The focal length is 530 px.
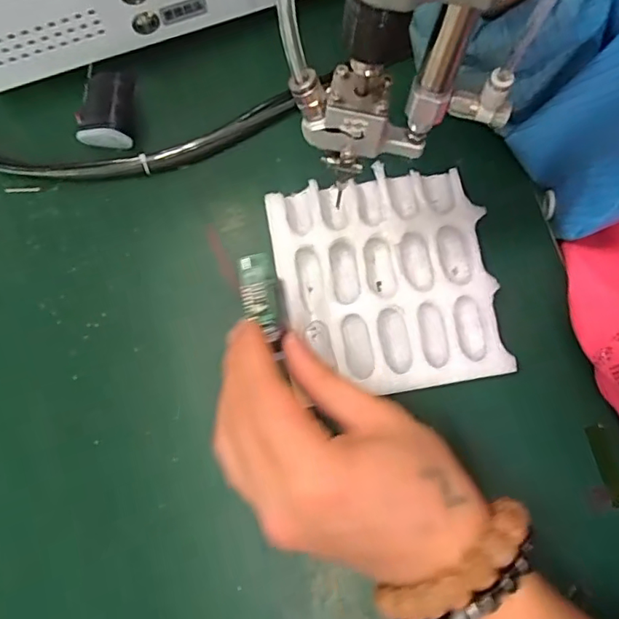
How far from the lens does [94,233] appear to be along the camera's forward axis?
340mm

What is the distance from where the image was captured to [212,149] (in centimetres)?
34.8

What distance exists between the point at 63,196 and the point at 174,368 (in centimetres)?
13.6

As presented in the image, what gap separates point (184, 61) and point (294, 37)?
0.653 feet

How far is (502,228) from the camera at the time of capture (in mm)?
362

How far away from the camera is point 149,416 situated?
31.6 cm

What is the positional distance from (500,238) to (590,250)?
2.29 inches

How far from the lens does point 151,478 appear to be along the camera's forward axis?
12.09 inches

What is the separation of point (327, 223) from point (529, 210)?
0.467ft

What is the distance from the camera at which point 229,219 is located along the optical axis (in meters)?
0.342

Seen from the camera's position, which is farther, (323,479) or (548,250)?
(548,250)

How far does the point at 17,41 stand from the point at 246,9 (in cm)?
14.4

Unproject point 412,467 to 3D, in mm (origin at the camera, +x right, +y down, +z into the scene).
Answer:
(39, 60, 201)

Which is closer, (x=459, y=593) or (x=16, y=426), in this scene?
(x=459, y=593)

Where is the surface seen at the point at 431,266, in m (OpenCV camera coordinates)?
(0.076, -0.027, 0.330)

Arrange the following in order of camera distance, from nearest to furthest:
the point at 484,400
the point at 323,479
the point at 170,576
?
the point at 323,479 → the point at 170,576 → the point at 484,400

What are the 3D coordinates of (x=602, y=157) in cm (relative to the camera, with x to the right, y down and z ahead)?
(15.9, -8.2, 28.7)

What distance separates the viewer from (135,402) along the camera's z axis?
12.54 inches

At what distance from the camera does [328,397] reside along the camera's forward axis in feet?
0.761

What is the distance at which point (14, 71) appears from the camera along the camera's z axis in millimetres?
334

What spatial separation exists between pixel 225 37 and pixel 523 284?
0.868 feet

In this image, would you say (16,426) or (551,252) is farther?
(551,252)

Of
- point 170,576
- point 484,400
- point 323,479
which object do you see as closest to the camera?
point 323,479
